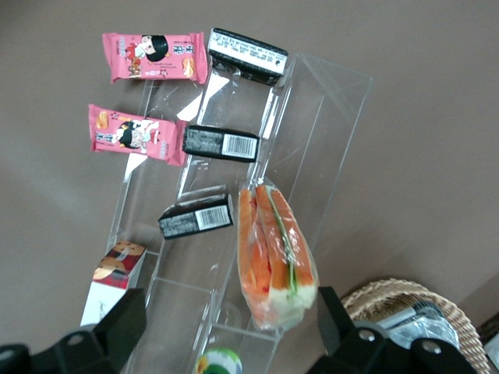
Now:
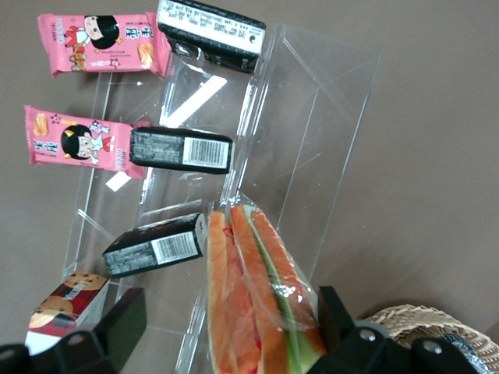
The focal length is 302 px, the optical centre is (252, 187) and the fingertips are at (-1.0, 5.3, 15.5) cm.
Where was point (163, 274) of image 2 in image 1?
[188, 247]
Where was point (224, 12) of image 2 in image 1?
[257, 42]
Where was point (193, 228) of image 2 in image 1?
[227, 203]
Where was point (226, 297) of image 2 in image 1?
[250, 243]
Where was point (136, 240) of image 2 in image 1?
[183, 211]
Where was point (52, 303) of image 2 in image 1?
[109, 261]
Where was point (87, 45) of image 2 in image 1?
[143, 58]
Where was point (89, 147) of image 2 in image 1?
[139, 139]
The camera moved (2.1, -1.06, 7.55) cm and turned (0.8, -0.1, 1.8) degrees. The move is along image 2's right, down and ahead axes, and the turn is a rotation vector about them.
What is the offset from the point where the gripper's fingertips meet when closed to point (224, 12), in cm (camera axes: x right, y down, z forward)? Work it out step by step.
Same point in image 1: (257, 42)
Lens distortion: small
Without the rotation = (257, 42) rotated by (-0.8, 0.1, -1.8) degrees = (253, 47)
Disparity in y = 47 - 12 = 35 px
Pixels from centre = 47 - 187 = -140 px
Depth = (focal length · move down - pixels from centre · move ahead) / disparity = (302 · (-1.06) - (-140) · 7.55) / 35 = (-320.12 - (-1057)) / 35 = 736.88 / 35 = 21.1 cm
Right of the camera ≈ -2.0 cm
Down from the camera ≈ -12.4 cm
Offset = (right, down, depth) - fingertips = (-2.0, -12.4, 21.1) - (-1.0, 5.3, 15.5) = (-1.0, -17.7, 5.6) cm
Would the fingertips close on that exact spot? no
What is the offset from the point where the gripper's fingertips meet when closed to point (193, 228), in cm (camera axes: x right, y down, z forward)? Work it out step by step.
Same point in image 1: (227, 203)
Lens distortion: small
Without the rotation = (227, 203) rotated by (-0.8, 0.1, -1.8) degrees = (228, 208)
Disparity in x = 228 - 193 = 35 px
Pixels from centre = 228 - 252 = -24 px
Depth = (focal length · move right - pixels from centre · move ahead) / disparity = (302 · 2.1 - (-24) · 7.55) / 35 = (634.2 - (-181.2)) / 35 = 815.4 / 35 = 23.3 cm
Right of the camera = (x - centre x) · depth / focal length = (193 - 252) · 23.3 / 302 = -4.6 cm
Down from the camera = (y - centre y) · depth / focal length = (228 - 187) · 23.3 / 302 = 3.2 cm
Offset = (right, down, depth) - fingertips = (-4.6, 3.2, 23.3) - (-1.0, 5.3, 15.5) = (-3.6, -2.1, 7.8) cm
Would the fingertips close on that exact spot? no
